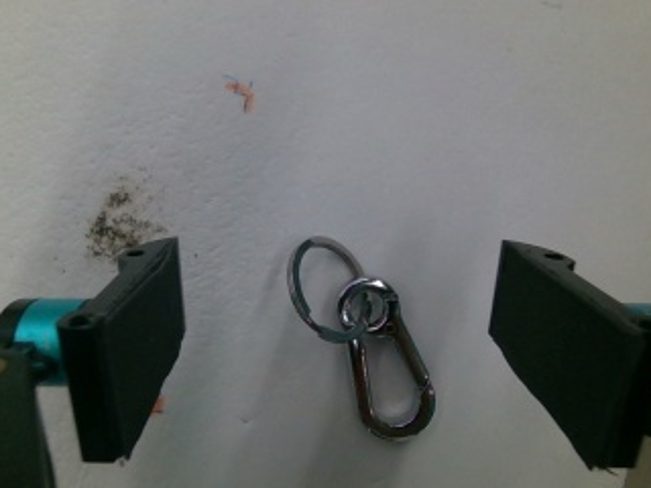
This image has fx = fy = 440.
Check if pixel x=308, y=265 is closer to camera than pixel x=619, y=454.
No
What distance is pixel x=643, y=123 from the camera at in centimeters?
14.9
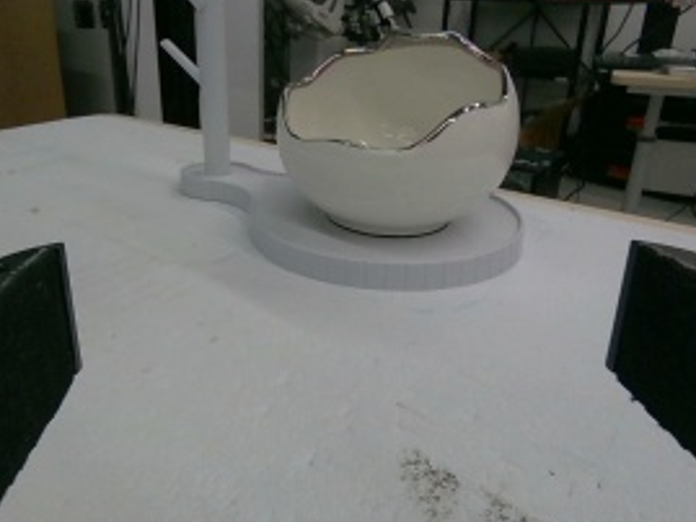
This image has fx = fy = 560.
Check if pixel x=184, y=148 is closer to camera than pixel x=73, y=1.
Yes
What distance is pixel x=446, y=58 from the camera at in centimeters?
32.4
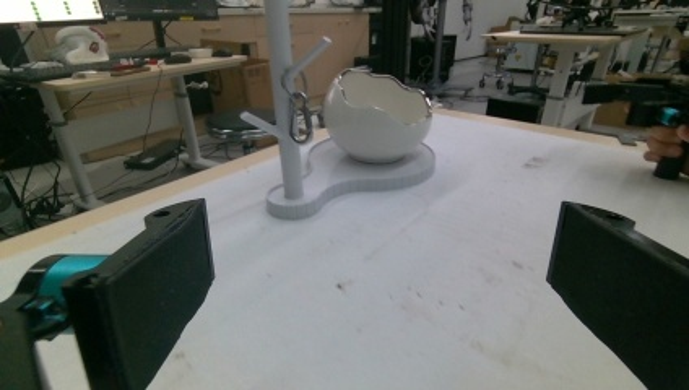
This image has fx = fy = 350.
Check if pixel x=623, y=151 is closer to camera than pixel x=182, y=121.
Yes
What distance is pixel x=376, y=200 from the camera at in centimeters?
38.9
